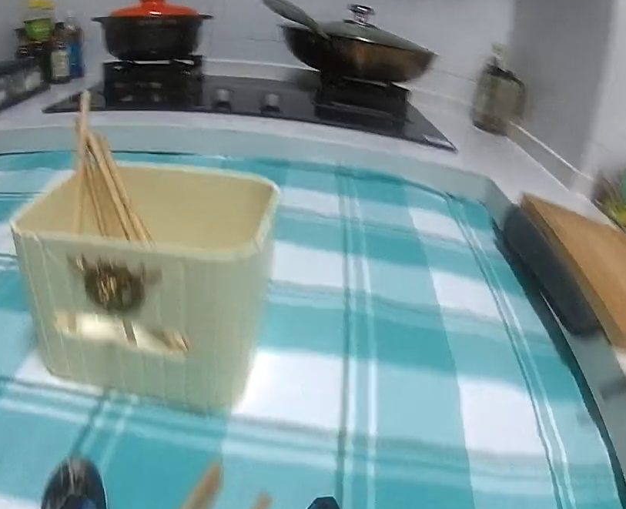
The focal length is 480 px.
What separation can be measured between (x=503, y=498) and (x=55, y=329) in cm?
33.4

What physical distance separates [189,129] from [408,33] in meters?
0.757

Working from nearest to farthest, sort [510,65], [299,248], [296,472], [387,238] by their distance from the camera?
[296,472], [299,248], [387,238], [510,65]

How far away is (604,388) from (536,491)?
132 millimetres

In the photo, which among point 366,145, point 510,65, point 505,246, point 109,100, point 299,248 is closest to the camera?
point 299,248

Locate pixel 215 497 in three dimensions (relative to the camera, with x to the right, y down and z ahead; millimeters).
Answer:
(-54, 141, 247)

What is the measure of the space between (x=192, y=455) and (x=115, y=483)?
53mm

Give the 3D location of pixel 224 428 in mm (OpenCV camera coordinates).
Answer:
(-57, 115, 294)

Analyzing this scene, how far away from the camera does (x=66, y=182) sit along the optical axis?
1.051ft

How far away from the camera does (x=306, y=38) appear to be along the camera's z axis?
844 millimetres

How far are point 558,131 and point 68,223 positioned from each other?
37.68 inches

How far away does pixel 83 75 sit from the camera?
114.7cm

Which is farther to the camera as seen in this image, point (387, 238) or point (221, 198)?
point (387, 238)

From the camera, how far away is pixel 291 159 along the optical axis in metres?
0.734

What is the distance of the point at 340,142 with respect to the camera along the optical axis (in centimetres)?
72.5

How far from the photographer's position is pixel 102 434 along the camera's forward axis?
269mm

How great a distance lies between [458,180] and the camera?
2.443ft

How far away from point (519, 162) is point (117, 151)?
756mm

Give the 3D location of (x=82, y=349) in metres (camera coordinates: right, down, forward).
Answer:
(-0.155, 0.060, 0.287)

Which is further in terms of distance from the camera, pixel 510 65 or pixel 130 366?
pixel 510 65

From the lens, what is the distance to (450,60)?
3.897 feet

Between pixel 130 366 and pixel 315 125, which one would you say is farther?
pixel 315 125

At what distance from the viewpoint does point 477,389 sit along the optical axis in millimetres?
374
